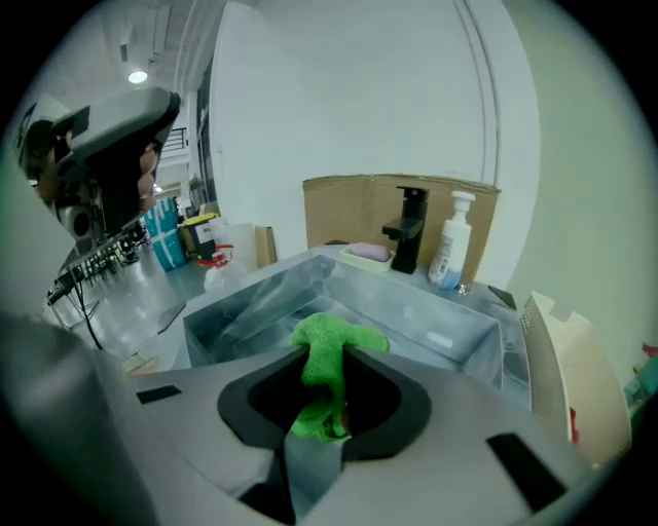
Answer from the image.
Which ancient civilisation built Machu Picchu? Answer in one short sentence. Machu Picchu was built by the Inca.
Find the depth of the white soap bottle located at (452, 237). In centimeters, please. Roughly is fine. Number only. 21
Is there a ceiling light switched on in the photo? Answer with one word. Yes
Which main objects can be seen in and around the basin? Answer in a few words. Green cloth, black tap, white pump bottle, soap, cardboard
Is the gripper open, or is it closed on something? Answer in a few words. Closed on something
